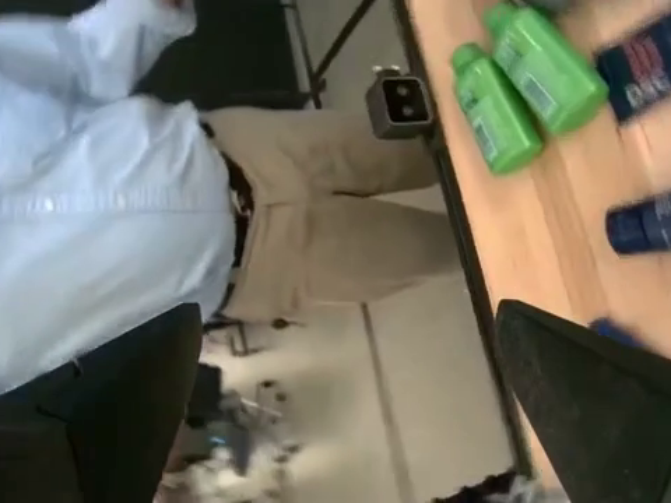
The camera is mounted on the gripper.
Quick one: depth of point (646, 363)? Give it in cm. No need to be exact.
7
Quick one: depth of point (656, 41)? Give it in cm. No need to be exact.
23
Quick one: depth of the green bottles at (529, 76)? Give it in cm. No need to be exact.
28
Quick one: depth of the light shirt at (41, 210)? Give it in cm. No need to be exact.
50
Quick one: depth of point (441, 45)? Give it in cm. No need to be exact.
37
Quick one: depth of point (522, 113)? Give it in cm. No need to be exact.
30
